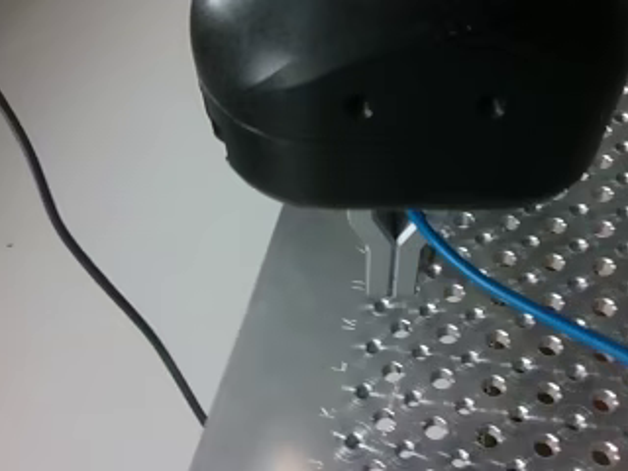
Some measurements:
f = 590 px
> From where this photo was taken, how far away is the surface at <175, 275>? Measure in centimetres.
30.3
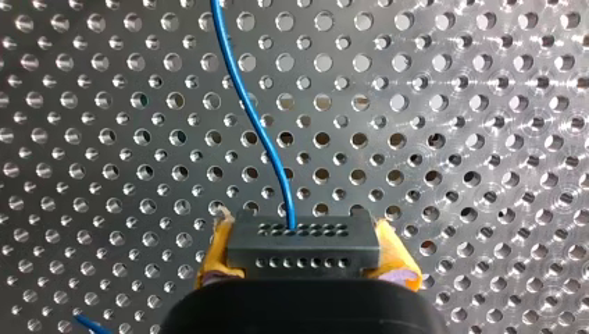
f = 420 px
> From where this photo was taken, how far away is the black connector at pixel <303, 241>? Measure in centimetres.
11.1
